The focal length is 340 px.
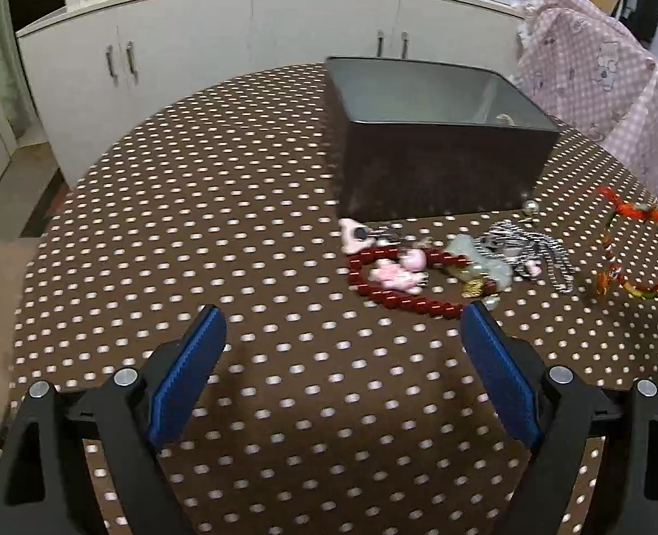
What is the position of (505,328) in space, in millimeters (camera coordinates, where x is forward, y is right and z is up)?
(160, 91, -35)

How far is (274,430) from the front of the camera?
5.04 inches

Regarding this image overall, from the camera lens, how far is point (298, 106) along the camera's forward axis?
280 mm

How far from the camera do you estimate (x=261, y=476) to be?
11.5 centimetres

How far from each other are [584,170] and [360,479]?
1.074ft

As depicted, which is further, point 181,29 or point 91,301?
point 181,29

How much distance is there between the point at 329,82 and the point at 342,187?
69 mm

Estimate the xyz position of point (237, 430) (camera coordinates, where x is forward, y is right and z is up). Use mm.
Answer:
(127, -38, -68)

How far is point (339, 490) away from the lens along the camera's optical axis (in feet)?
0.374

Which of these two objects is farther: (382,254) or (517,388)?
(382,254)

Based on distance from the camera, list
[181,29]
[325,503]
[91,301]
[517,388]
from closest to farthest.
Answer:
[517,388]
[325,503]
[91,301]
[181,29]

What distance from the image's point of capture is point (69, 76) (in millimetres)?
668

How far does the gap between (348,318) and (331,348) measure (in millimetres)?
17

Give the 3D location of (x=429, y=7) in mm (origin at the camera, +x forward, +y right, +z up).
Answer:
(662, 258, 660)

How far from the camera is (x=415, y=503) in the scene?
0.361 ft

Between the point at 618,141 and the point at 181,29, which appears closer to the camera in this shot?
the point at 618,141

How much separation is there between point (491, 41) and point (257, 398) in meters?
1.038

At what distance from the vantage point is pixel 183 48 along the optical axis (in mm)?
696

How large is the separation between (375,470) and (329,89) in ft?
0.656

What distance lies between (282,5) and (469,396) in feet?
2.856

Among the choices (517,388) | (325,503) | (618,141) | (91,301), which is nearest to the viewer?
(517,388)

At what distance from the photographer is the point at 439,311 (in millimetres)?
162

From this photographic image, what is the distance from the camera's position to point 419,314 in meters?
0.165
